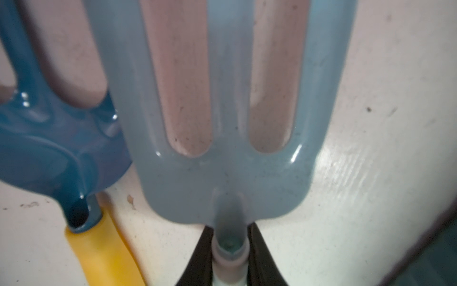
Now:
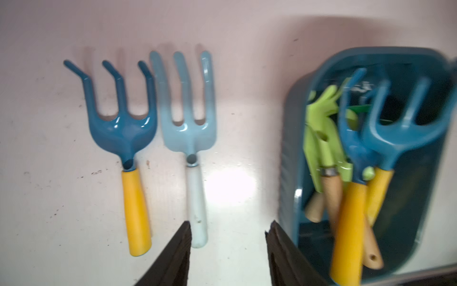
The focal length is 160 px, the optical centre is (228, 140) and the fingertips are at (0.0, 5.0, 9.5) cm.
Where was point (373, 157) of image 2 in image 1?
out of view
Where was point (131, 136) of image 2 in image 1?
[77, 150]
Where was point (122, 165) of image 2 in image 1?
[65, 216]
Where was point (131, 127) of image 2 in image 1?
[71, 124]
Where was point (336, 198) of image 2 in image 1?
out of view
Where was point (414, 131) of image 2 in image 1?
out of view
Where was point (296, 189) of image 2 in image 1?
out of view
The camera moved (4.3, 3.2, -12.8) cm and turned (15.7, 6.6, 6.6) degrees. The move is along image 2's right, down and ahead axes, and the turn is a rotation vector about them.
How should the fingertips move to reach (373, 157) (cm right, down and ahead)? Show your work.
In image 1: out of view, so can't triangulate
Depth by eye ≈ 19.4 cm
Right of the camera ≈ 17.6 cm
Down from the camera ≈ 1.9 cm
Offset = (right, down, depth) - fingertips = (17.6, 1.9, 19.4) - (0.0, 5.0, 9.5) = (17.6, -3.1, 9.9) cm
If I closed now, would that point be between the fingertips? no
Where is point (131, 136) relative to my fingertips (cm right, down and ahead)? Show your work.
In image 1: (77, 150)
Lens distortion: small
With the camera's turn undone = (77, 150) rotated by (-15.7, -6.6, -6.6) degrees = (28, 224)
Shift in x = 28 - 131 = -103 px
Pixels from centre = 28 - 228 = -200 px
Depth = (focal length * move right - pixels from centre * move ahead) / shift = (160 * 4.3 - (-200) * (-12.8)) / (-103) = (688 - 2560) / (-103) = -1872 / (-103) = 18.2 cm
Right of the camera = (x - centre x) * depth / focal length = (131 - 228) * 18.2 / 160 = -11.0 cm
Down from the camera = (y - centre y) * depth / focal length = (136 - 140) * 18.2 / 160 = -0.5 cm
Offset = (right, down, depth) - fingertips = (-11.0, -0.5, 18.2) - (0.0, 5.0, 9.5) = (-11.0, -5.5, 8.7) cm
If I closed now, would that point be between the fingertips? no
